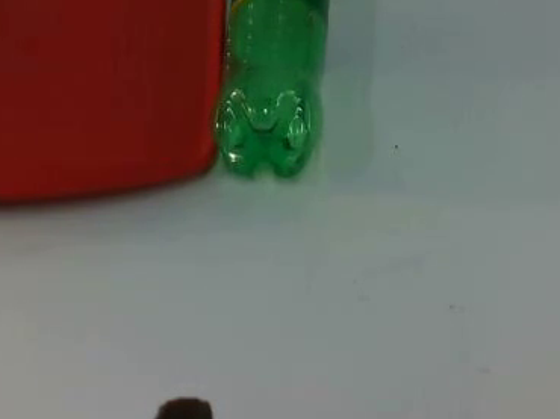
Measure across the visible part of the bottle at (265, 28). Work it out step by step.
Actual size: about 5.6 cm
Edge pixels: (229, 24), (323, 36)
Size in the image = sqrt((323 - 229)^2 + (36 - 24)^2) = 95 px
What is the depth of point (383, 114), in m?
0.544
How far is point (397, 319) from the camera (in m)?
0.452
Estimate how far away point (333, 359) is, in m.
0.439
